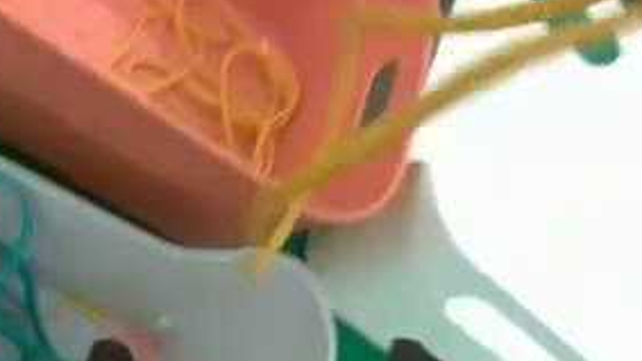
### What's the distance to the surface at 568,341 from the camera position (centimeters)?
Around 26.6cm

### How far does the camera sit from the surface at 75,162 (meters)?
Around 0.230m

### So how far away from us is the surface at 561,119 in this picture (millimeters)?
Around 329mm

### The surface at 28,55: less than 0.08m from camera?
No

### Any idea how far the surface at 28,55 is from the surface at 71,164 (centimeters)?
Around 5.5cm

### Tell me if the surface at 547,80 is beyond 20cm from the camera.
Yes

